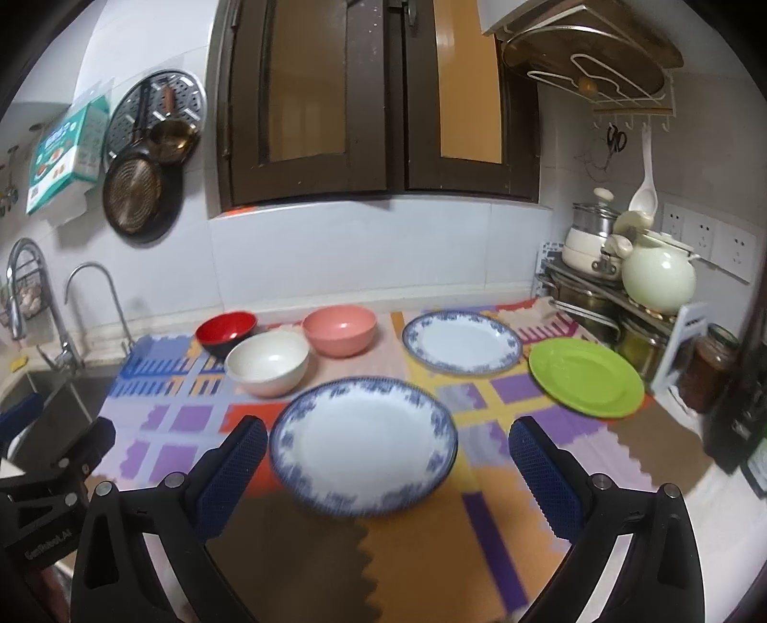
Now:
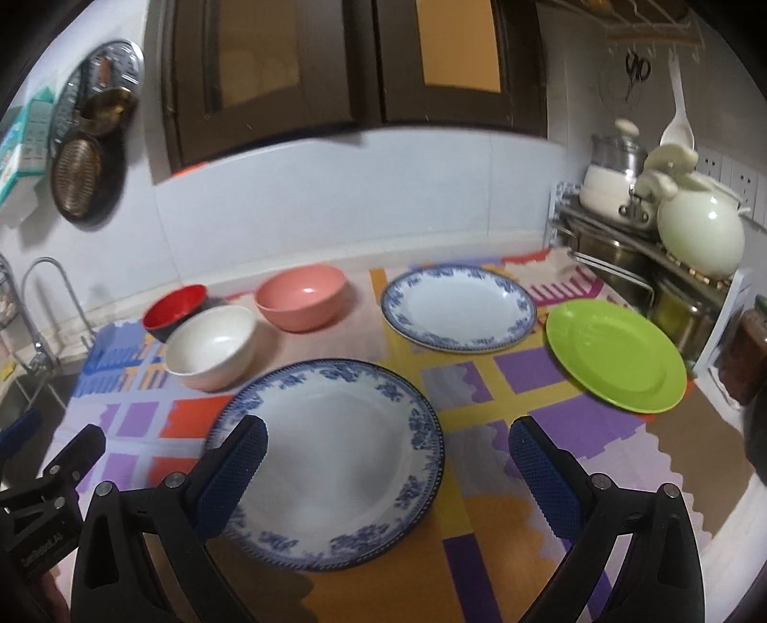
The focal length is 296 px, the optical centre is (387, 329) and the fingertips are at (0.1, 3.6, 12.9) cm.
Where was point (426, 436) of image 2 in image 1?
[444, 428]
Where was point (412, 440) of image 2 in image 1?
[434, 431]
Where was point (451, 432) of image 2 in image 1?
[460, 426]
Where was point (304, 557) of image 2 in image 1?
[362, 508]
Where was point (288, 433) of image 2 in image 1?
[339, 428]
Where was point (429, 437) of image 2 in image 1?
[446, 428]
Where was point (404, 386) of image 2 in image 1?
[426, 396]
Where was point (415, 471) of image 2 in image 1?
[437, 450]
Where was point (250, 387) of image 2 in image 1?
[303, 396]
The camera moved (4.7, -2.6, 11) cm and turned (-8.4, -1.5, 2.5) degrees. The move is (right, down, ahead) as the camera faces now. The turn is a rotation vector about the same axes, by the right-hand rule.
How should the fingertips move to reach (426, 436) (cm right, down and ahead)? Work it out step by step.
Same point in image 1: (444, 428)
Lens distortion: small
With the camera's turn undone = (444, 428) rotated by (8.4, 1.5, -2.5) degrees = (453, 379)
Disparity in y = 379 - 436 = -57 px
Pixels from centre = 379 - 329 = 50 px
Depth = (focal length * move down - pixels from centre * move ahead) / disparity = (296 * (-2.6) - 50 * 11) / (-57) = (-769.6 - 550) / (-57) = -1319.6 / (-57) = 23.2 cm
Right of the camera ≈ 3.2 cm
Down from the camera ≈ 8.8 cm
Offset = (right, down, depth) - fingertips = (3.2, 8.8, 23.2) - (0.1, 3.6, 12.9) = (3.1, 5.2, 10.3) cm
Is that point where the fingertips would close? no
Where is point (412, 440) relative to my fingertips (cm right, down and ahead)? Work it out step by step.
Same point in image 1: (434, 431)
Lens distortion: small
With the camera's turn undone = (434, 431) rotated by (8.4, 1.5, -2.5) degrees = (443, 383)
Disparity in y = 383 - 440 = -57 px
Pixels from centre = 383 - 329 = 54 px
Depth = (focal length * move down - pixels from centre * move ahead) / disparity = (296 * (-2.6) - 54 * 11) / (-57) = (-769.6 - 594) / (-57) = -1363.6 / (-57) = 23.9 cm
Right of the camera ≈ 2.1 cm
Down from the camera ≈ 9.4 cm
Offset = (right, down, depth) - fingertips = (2.1, 9.4, 23.9) - (0.1, 3.6, 12.9) = (2.0, 5.8, 11.0) cm
Is that point where the fingertips would close? no
